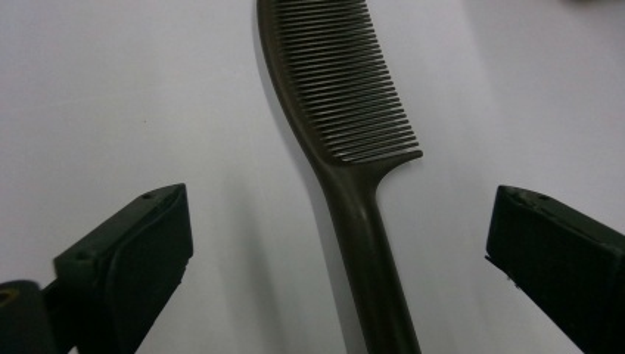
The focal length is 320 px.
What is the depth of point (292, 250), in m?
0.129
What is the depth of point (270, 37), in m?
0.137
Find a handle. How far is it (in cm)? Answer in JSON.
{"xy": [357, 219], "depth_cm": 12.0}
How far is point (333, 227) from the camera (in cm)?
12.8
